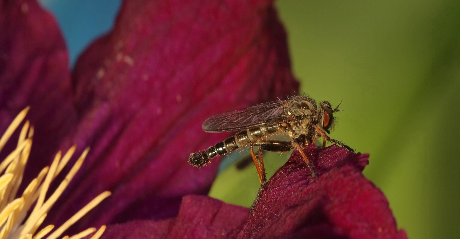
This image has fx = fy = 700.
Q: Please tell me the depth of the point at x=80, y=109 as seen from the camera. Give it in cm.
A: 7.7
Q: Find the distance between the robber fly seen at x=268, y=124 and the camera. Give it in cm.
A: 6.5
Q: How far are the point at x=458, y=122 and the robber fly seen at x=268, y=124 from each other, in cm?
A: 1.9
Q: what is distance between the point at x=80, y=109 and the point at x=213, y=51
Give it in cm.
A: 1.6
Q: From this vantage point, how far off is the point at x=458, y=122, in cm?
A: 6.8
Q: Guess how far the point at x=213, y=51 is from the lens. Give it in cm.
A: 7.3
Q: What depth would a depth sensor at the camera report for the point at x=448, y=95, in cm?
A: 6.9
